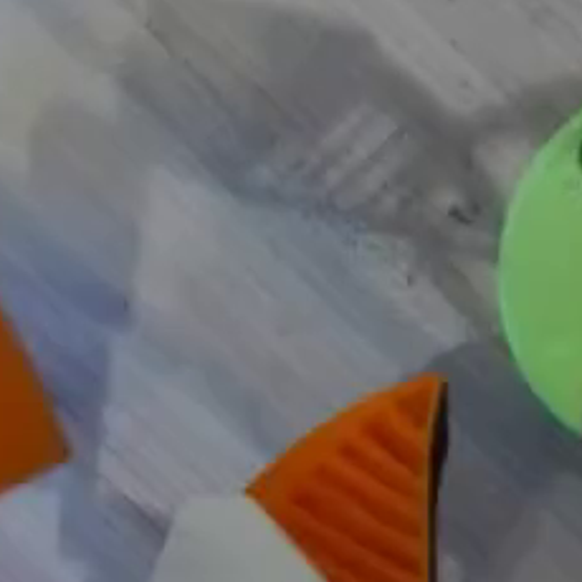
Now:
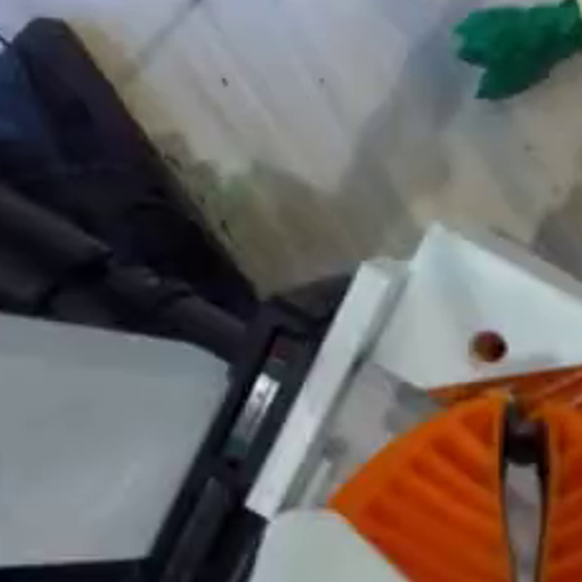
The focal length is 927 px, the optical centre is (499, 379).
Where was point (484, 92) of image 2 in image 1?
out of view
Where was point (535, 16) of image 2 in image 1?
out of view
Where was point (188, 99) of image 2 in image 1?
out of view
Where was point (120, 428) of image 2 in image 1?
out of view
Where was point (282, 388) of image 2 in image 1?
out of view
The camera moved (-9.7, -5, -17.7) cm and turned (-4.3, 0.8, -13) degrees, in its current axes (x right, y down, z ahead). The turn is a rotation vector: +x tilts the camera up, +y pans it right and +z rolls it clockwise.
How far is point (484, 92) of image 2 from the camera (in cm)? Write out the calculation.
Same point in image 1: out of view, so can't triangulate
Depth ≈ 38.7 cm
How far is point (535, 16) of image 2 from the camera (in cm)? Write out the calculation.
Same point in image 1: out of view, so can't triangulate
Depth ≈ 36.9 cm
